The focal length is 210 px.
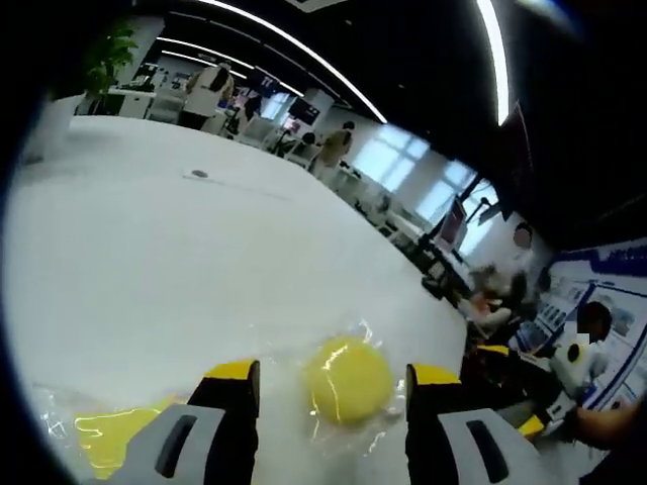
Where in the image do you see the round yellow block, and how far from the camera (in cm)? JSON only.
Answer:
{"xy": [349, 380], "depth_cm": 14.6}

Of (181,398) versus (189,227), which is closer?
(181,398)

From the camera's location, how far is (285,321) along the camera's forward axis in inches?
8.41

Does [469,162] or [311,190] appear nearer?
[311,190]

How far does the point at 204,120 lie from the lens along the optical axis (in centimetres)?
171.7

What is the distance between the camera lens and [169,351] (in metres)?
0.113

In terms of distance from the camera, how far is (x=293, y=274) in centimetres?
29.0

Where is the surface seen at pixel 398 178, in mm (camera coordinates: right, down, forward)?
(1472, -1976, 4490)

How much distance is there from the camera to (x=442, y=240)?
83.9 cm

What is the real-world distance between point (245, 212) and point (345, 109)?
6390mm

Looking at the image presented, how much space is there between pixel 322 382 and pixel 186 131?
0.896 m

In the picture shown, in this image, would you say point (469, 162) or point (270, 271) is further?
point (469, 162)

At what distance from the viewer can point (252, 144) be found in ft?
7.131

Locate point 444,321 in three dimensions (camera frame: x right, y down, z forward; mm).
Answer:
(290, 152, 500)

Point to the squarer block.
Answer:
(111,437)

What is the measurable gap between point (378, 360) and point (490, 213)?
69.64 inches

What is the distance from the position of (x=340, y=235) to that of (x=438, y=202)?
172.33 inches

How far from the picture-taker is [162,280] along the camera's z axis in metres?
0.151

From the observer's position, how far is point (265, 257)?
0.924 feet
